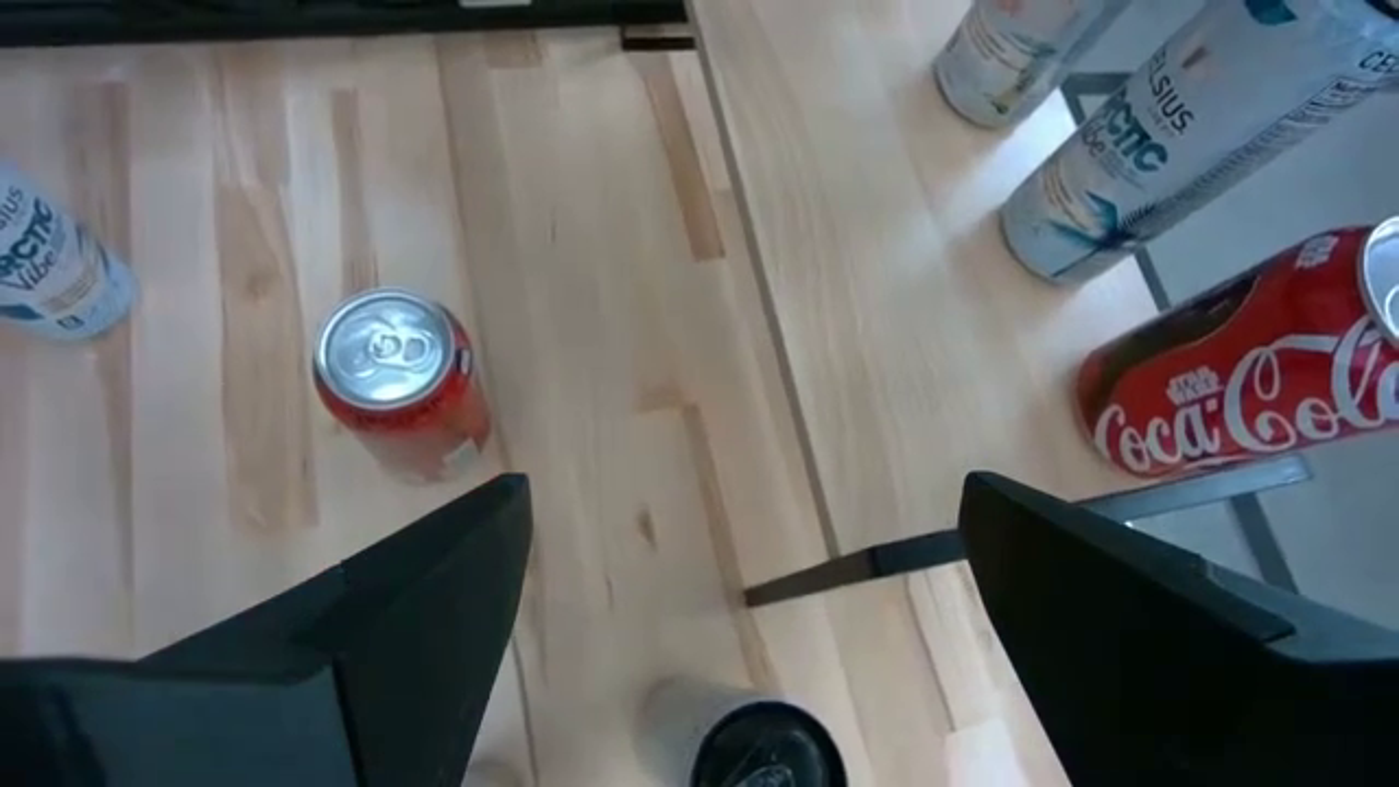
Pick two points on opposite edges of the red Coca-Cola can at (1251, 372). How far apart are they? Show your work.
Real size ≈ 6.2 cm
Opposite edges: (1229, 280), (1271, 453)
Size in the image = √((1271 − 1229)² + (453 − 280)²) = 178 px
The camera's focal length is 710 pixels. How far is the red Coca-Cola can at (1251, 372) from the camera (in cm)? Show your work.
Depth = focal length × real size ÷ size in the image = 710 × 6.2 ÷ 178 = 24.7 cm
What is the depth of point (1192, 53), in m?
0.23
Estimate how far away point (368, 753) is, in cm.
6.3
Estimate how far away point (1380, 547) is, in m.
1.50
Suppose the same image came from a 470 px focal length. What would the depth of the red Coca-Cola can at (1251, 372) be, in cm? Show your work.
Depth = focal length × real size ÷ size in the image = 470 × 6.2 ÷ 178 = 16.4 cm
